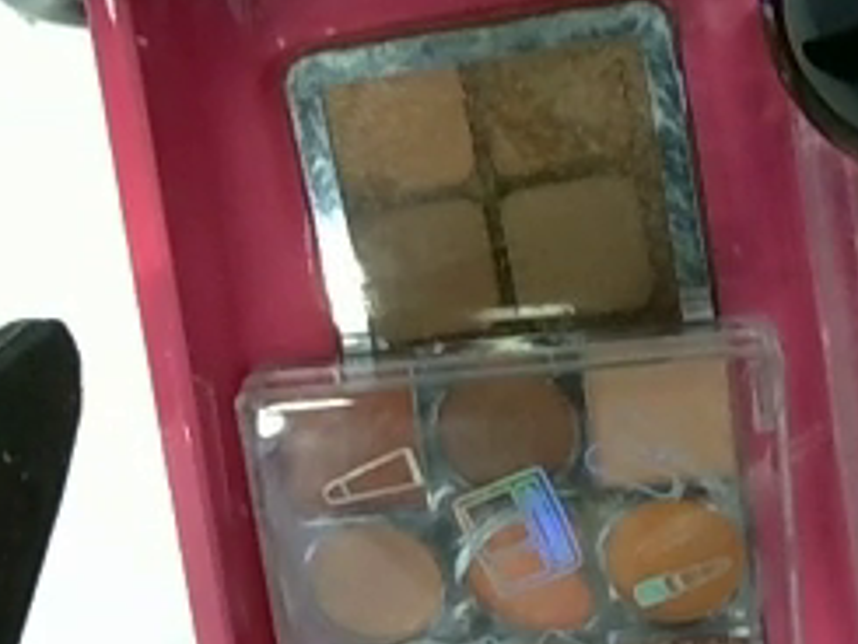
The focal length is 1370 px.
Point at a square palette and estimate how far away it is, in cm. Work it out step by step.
Pixel: (520, 540)
Edge pixels: (281, 632), (788, 567)
Apparent size = √((788 − 281)² + (632 − 567)²) = 511 px
Real size ≈ 6.9 cm
Depth = focal length × real size / apparent size = 1370 × 6.9 / 511 = 18.5 cm
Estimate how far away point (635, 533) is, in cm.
18.2
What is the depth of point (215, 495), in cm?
17.1
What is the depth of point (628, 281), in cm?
18.2
